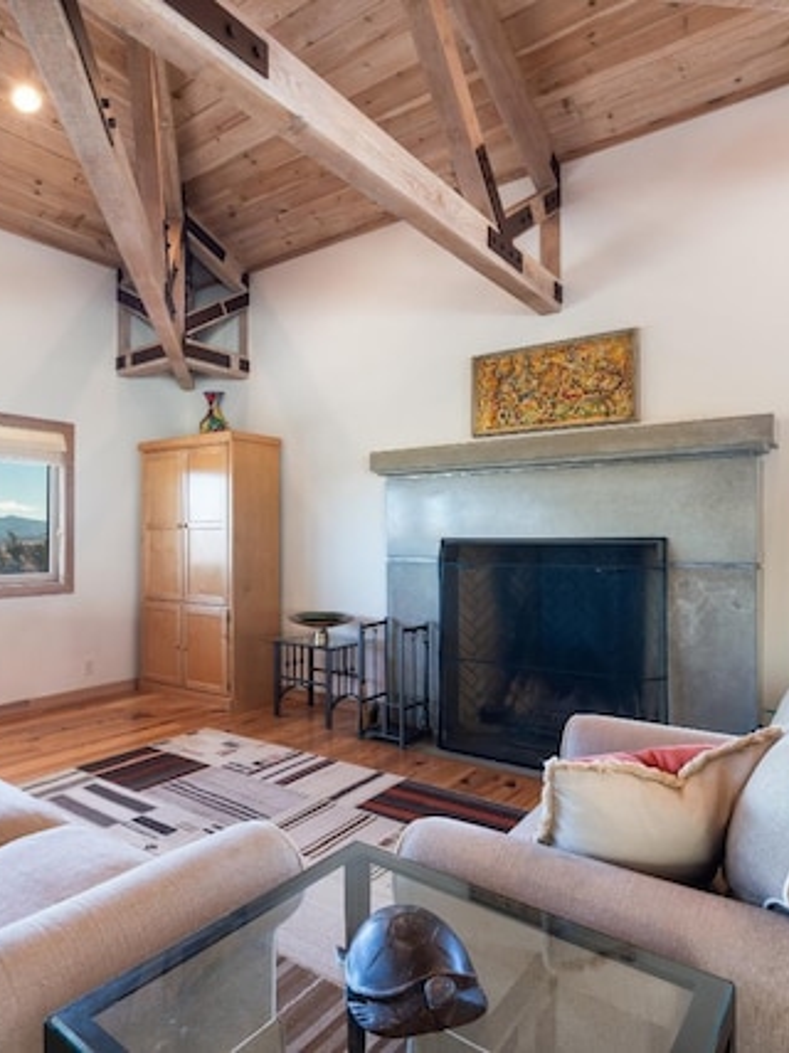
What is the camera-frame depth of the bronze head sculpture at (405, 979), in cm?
91.6
